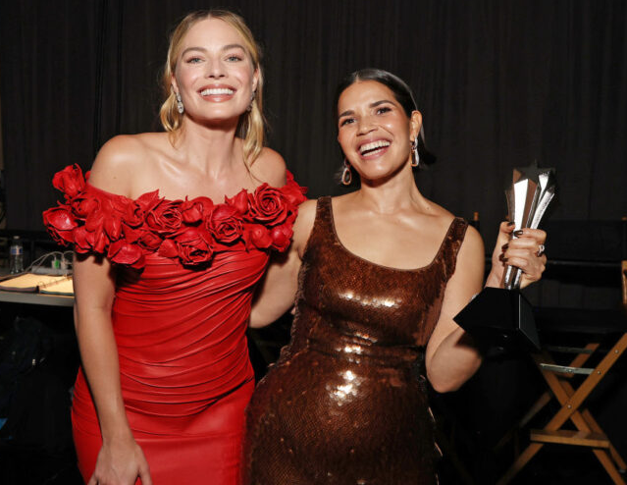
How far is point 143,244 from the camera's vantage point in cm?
150

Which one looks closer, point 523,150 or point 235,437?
point 235,437

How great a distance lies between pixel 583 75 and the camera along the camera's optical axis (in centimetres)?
399

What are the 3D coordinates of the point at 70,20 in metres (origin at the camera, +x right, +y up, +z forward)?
(-1.92, 1.76, 5.16)

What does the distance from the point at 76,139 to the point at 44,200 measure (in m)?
0.57

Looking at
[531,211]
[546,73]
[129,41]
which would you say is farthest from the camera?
[129,41]

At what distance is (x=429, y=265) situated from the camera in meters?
1.51

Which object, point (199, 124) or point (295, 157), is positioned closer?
point (199, 124)

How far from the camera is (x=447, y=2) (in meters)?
4.24

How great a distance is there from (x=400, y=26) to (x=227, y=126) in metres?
3.05

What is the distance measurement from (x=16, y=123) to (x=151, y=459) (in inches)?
177

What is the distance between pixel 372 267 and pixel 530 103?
302cm

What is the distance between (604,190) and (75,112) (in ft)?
13.0

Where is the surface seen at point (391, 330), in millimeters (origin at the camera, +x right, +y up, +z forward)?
(182, -204, 1478)

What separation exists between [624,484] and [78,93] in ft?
15.1

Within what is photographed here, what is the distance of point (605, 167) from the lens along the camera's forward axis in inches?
157

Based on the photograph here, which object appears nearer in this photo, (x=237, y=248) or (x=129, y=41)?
(x=237, y=248)

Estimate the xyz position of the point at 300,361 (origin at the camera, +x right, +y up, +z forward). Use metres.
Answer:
(-0.03, -0.28, 1.52)

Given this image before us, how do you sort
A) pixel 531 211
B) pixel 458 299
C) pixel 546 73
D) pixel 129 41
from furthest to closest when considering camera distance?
1. pixel 129 41
2. pixel 546 73
3. pixel 458 299
4. pixel 531 211

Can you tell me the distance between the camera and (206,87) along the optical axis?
1.52m

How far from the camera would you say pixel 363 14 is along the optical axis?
4.43 metres

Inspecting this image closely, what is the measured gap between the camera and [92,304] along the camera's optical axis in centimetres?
150

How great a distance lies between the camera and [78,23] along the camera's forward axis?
5.14 meters
